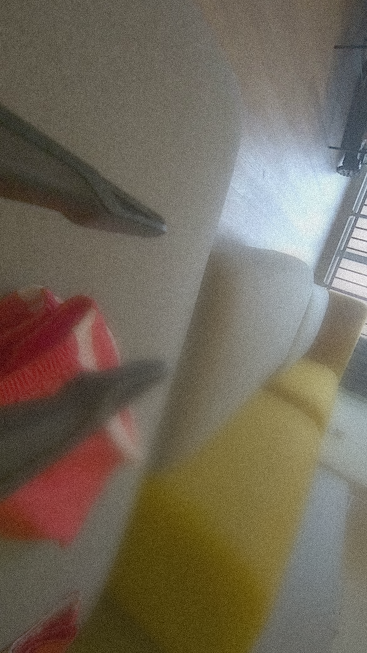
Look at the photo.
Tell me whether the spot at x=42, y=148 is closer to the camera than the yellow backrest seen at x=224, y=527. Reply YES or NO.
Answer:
YES
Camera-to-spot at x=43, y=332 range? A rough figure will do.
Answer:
roughly 189 millimetres
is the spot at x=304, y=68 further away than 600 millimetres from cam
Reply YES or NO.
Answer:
YES
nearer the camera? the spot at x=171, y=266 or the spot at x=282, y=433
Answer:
the spot at x=171, y=266
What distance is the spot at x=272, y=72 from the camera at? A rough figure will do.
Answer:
roughly 1120 millimetres
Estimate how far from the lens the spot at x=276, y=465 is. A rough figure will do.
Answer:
roughly 1145 millimetres
